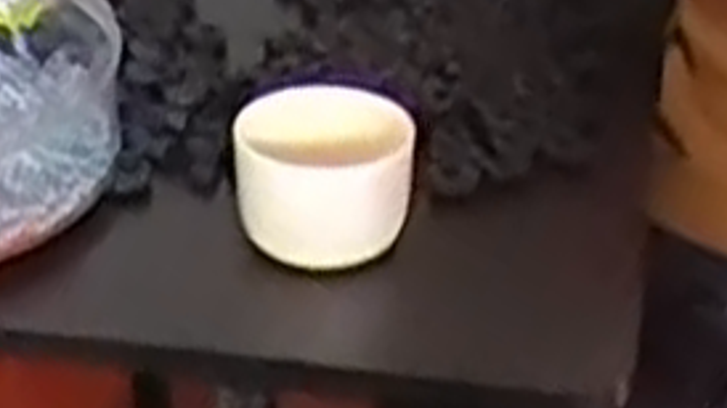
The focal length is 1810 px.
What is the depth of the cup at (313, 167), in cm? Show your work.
Opposite edges: (323, 83), (323, 273)
Real size: about 7.4 cm
Apparent size = 273 - 83 = 190 px
Distance = focal length * real size / apparent size = 1810 * 7.4 / 190 = 70.5 cm
